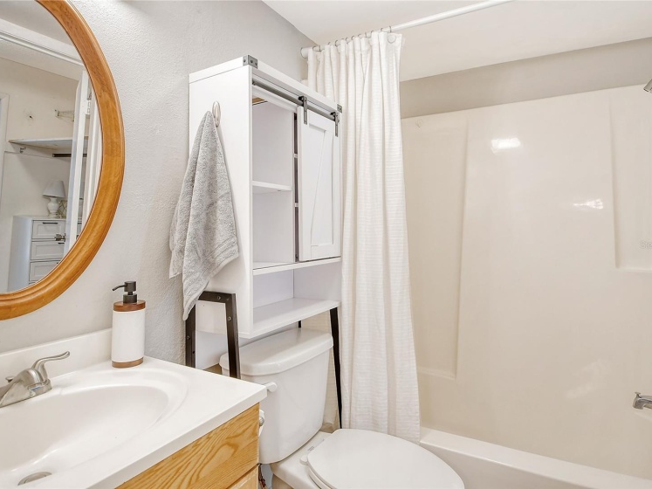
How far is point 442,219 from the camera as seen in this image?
2.24 meters

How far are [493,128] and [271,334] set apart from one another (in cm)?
157

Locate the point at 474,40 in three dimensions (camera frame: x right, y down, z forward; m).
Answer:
(0.71, -0.98, 1.89)

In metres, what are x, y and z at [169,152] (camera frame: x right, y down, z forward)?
(-0.49, -0.29, 1.23)

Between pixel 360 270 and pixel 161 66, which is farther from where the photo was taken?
pixel 360 270

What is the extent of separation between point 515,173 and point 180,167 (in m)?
1.67

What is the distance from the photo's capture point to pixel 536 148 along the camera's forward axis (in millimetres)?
2025

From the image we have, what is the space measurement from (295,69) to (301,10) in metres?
0.27

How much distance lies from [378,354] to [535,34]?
1.63 m

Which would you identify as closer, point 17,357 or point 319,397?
point 17,357

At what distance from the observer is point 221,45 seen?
4.73 feet

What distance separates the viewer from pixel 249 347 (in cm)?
146

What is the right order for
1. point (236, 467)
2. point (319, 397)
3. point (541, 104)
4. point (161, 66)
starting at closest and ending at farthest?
point (236, 467)
point (161, 66)
point (319, 397)
point (541, 104)

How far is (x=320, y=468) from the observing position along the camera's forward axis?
1278 mm

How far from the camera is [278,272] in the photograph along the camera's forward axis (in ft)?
5.78

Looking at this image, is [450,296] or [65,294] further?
[450,296]

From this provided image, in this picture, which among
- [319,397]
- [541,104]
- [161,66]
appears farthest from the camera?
[541,104]

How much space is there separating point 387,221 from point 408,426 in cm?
84

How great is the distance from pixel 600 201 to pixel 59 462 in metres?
2.26

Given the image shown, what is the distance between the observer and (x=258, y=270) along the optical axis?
125cm

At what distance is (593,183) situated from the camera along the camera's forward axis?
192 centimetres

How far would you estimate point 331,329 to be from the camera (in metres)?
1.80

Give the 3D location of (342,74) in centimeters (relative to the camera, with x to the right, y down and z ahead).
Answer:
(7, -75, 174)
